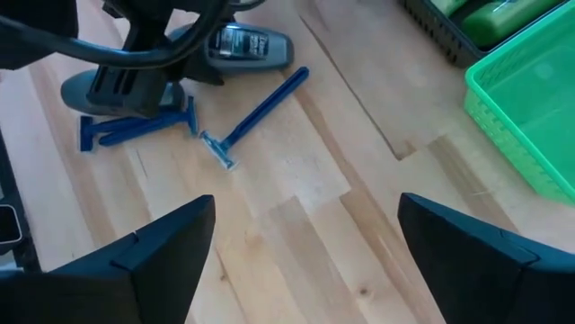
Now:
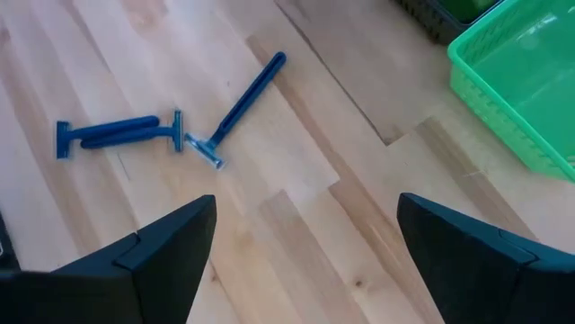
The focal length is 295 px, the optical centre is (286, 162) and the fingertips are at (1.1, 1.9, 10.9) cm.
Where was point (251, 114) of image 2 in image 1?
[269, 121]
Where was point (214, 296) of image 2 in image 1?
[222, 296]
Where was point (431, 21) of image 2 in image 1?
[450, 44]
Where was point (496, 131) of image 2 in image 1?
[507, 155]
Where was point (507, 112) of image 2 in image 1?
[519, 137]
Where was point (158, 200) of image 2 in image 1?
[172, 197]
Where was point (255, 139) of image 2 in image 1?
[270, 145]
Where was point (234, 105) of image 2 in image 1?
[253, 111]
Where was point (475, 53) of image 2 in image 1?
[491, 79]
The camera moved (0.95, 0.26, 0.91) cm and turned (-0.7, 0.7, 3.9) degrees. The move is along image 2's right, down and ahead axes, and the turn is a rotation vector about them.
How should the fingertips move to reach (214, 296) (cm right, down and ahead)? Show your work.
Match in image 1: (222, 296)
Lens distortion: small
Corrected for the turn = (222, 296) rotated by (0.7, -0.7, -3.9) degrees = (228, 296)
Shift in x = 228 − 214 = 14 px
Pixels from centre = 228 − 286 = -58 px
Depth = (focal length × move right − pixels from centre × move ahead) ÷ shift = (295 × 0.95 − (-58) × 0.91) ÷ 14 = (280.25 − (-52.78)) ÷ 14 = 333.03 ÷ 14 = 23.8 cm
Right of the camera = (x − centre x) × depth ÷ focal length = (214 − 286) × 23.8 ÷ 295 = -5.8 cm
Down from the camera = (y − centre y) × depth ÷ focal length = (296 − 162) × 23.8 ÷ 295 = 10.8 cm
Offset = (right, down, depth) − fingertips = (-5.8, 10.8, 23.8) − (1.1, 1.9, 10.9) = (-6.9, 8.9, 12.9) cm
Between the fingers? no
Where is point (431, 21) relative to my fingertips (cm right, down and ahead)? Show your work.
Match in image 1: (450, 44)
Lens distortion: small
Corrected for the turn = (450, 44) rotated by (0.7, -0.7, -3.9) degrees = (438, 30)
Shift in y = 30 − 21 = 9 px, too small to triangulate
Depth ≈ 21.2 cm
Right of the camera ≈ 10.6 cm
Down from the camera ≈ -10.3 cm
Offset = (right, down, depth) − fingertips = (10.6, -10.3, 21.2) − (1.1, 1.9, 10.9) = (9.5, -12.2, 10.3) cm
Between the fingers? no
